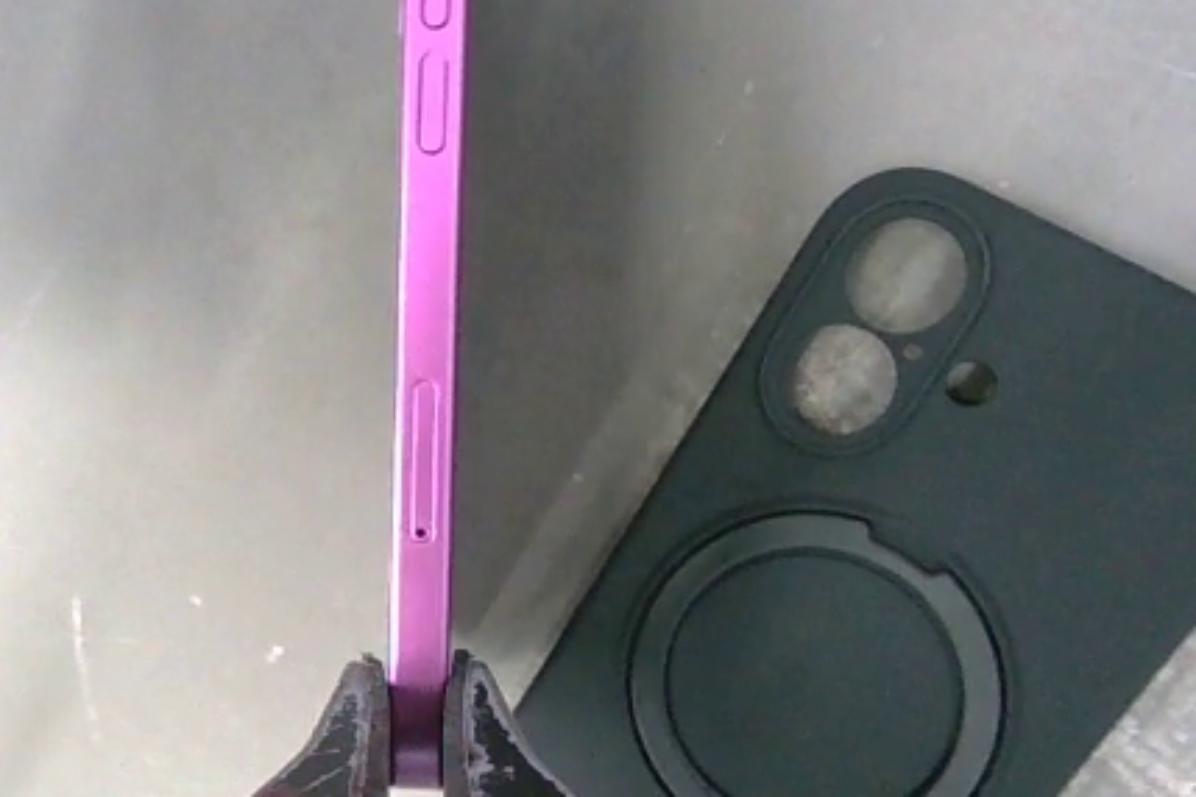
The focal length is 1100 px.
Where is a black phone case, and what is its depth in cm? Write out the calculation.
Position in the image: (848, 653)
Endpoints: (690, 433), (1126, 703)
Apparent span = √((1126 - 690)² + (703 - 433)²) = 513 px
Actual span ≈ 7.3 cm
Depth = focal length · actual span / apparent span = 1100 · 7.3 / 513 = 15.7 cm
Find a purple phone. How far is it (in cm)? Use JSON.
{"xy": [433, 424], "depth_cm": 13.2}
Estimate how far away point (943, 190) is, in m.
0.16
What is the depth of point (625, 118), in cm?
18.3
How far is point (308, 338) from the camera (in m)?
0.21
